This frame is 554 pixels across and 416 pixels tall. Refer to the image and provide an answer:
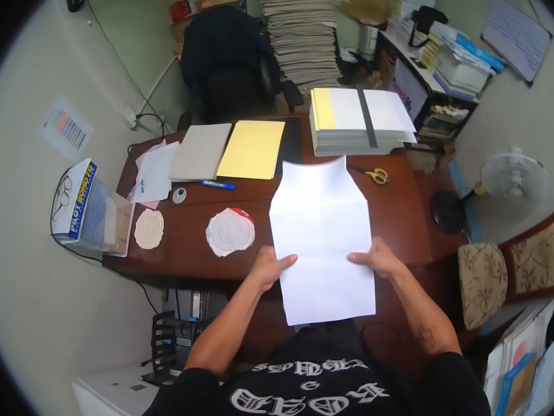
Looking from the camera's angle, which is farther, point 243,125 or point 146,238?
point 243,125

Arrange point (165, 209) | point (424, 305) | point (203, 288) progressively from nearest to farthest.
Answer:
1. point (424, 305)
2. point (165, 209)
3. point (203, 288)

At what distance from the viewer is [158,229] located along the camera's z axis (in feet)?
2.401

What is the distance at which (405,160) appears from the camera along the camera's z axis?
0.716 metres

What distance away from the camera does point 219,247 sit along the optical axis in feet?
2.216

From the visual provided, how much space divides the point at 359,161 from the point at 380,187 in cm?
13.0

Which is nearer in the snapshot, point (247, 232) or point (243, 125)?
point (247, 232)

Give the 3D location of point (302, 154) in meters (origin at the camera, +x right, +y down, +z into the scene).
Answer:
(0.094, -0.198, 0.766)

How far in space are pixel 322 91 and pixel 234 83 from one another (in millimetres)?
828

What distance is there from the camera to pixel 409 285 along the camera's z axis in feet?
1.134

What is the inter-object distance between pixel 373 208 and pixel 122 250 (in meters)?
0.968

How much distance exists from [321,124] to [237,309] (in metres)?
0.555

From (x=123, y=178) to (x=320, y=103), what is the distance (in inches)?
38.83

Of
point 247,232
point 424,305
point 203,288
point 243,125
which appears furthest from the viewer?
point 203,288

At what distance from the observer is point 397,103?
24.06 inches

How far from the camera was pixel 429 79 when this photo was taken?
96.0 cm

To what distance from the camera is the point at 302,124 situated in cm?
81.6

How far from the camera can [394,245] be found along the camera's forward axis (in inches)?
22.31

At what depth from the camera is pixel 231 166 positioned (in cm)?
78.0

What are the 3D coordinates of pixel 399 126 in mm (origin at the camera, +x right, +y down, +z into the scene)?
(399, -273, 581)

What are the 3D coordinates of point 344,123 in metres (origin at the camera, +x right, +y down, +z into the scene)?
(0.208, -0.264, 0.600)

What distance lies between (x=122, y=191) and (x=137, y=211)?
0.547 ft

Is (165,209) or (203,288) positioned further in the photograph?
(203,288)
